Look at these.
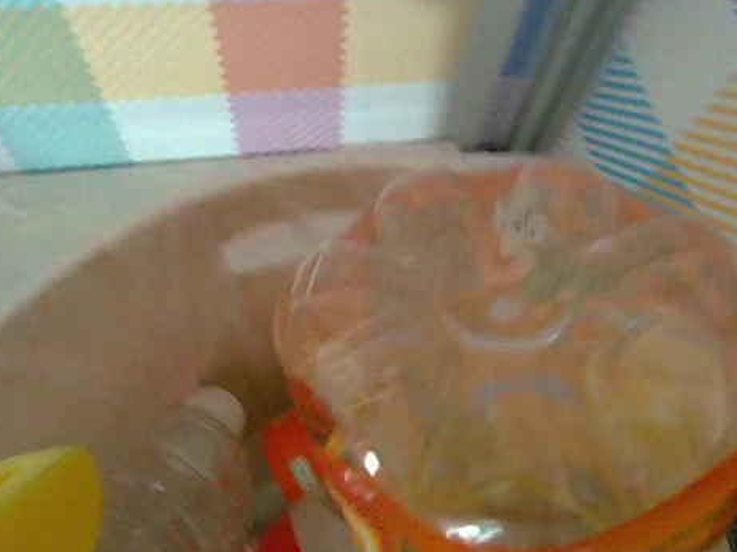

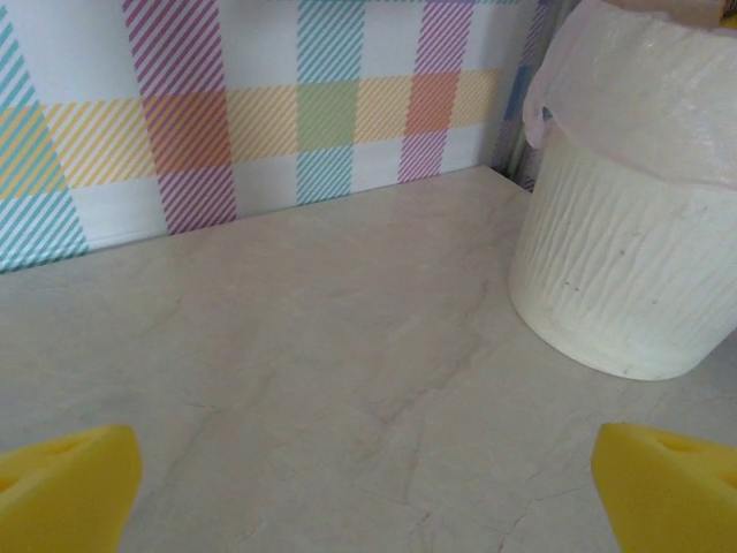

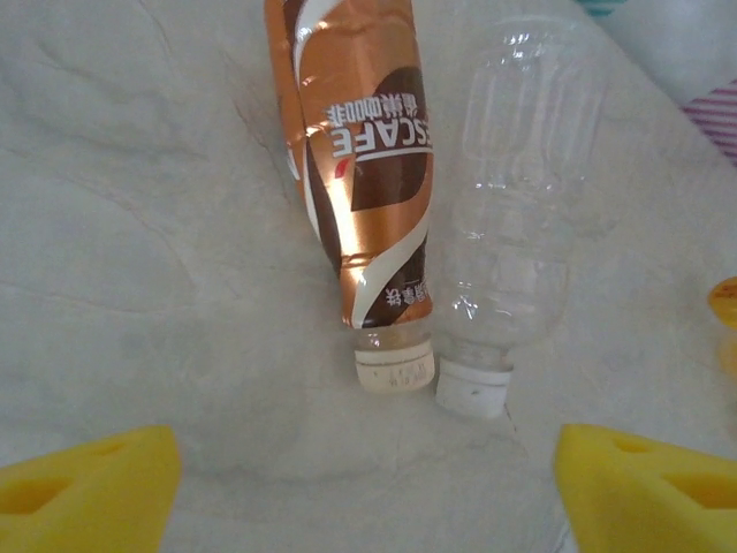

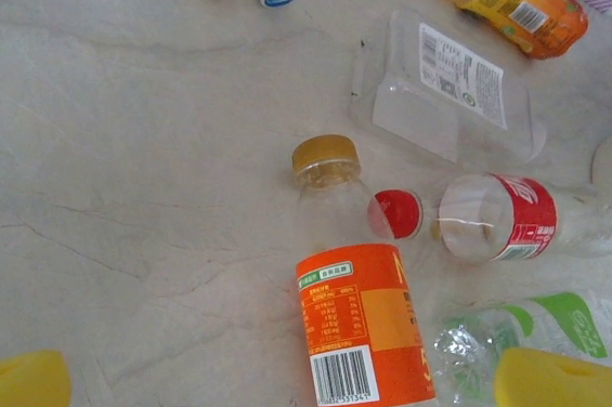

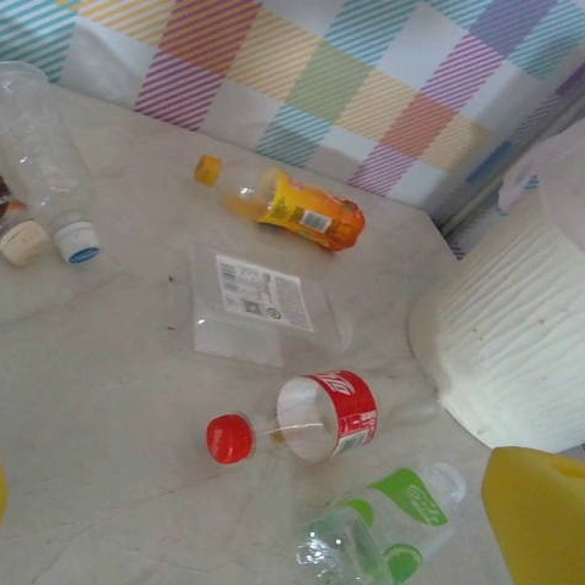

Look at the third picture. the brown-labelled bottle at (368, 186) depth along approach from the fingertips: 0.090 m
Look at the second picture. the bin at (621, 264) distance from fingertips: 0.360 m
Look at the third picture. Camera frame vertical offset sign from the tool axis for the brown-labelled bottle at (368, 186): up
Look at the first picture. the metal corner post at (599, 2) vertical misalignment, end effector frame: up: 0.033 m
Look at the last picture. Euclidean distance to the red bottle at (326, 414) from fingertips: 0.250 m
